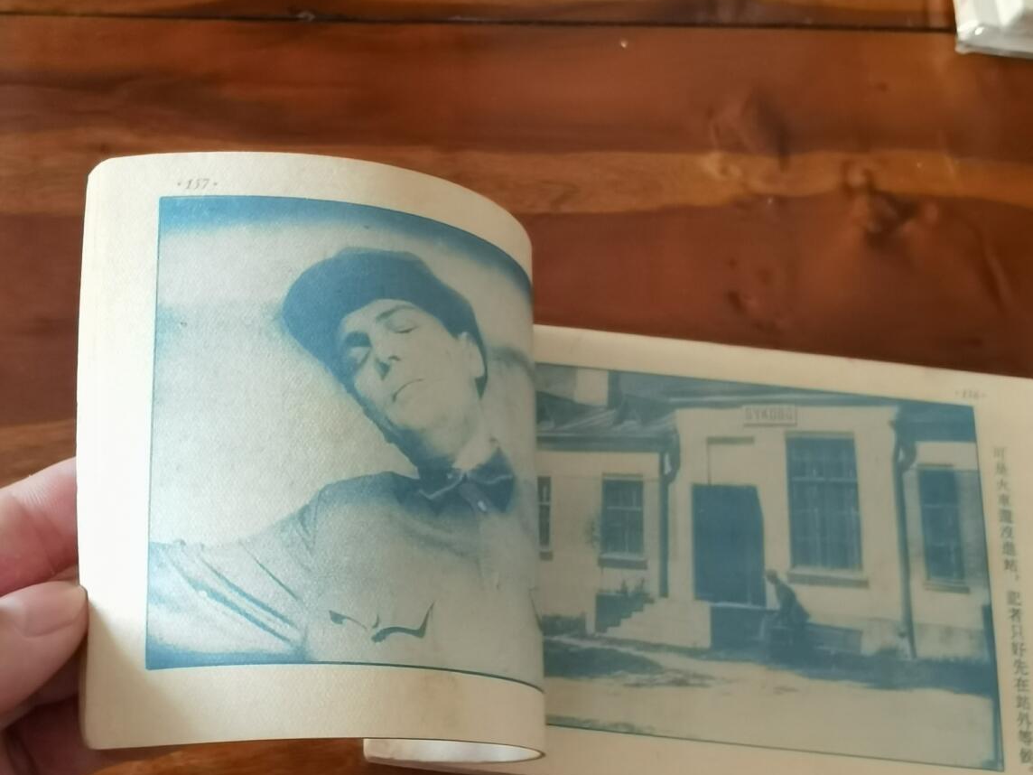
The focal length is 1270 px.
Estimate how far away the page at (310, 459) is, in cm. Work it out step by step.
Opposite edges: (299, 153), (299, 738)
Real span ≈ 9.8 cm
Apparent span = 738 - 153 = 585 px
Depth = focal length × real span / apparent span = 1270 × 9.8 / 585 = 21.3 cm
